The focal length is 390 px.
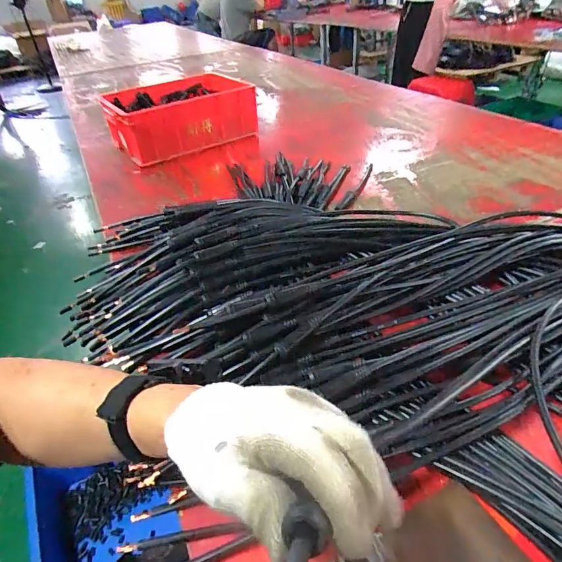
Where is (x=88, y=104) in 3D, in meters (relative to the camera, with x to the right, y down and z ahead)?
(-0.803, -0.735, 1.648)

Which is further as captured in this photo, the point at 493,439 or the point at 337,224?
the point at 337,224

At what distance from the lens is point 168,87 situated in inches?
50.01

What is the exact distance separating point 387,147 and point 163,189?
25.08 inches

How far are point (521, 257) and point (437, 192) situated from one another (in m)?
0.304

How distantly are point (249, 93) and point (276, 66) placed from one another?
1.124m

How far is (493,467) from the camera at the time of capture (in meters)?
0.390

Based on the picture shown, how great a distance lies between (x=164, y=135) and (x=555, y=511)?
1.094m

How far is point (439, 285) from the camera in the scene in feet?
1.924

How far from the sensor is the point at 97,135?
134.9 cm

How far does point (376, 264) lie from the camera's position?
1.874ft

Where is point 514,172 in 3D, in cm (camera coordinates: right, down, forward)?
(55.9, -25.8, 94.2)

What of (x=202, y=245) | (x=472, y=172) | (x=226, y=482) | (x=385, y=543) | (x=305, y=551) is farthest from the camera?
(x=472, y=172)

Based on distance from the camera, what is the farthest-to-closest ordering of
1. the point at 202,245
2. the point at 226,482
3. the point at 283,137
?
the point at 283,137, the point at 202,245, the point at 226,482

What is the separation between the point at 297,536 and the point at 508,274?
59.0 cm

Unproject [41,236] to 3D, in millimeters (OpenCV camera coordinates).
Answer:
(-1489, -277, 2458)

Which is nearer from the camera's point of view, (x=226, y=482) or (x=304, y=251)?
(x=226, y=482)

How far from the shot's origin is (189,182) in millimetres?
1140

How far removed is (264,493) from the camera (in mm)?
216

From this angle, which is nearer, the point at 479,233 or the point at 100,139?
the point at 479,233

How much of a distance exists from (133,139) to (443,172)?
80.7cm

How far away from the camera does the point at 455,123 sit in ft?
4.206

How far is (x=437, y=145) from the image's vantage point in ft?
3.575
